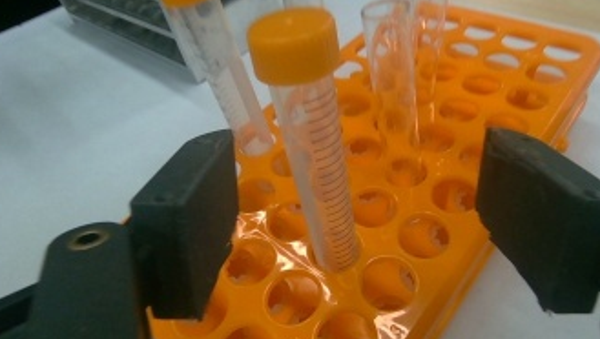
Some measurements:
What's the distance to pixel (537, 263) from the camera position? Approx. 3.1 inches
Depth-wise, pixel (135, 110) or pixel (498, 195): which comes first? Pixel (498, 195)
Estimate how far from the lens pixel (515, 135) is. Approx. 3.6 inches
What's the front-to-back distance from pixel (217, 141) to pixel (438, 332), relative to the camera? Approx. 2.0 inches
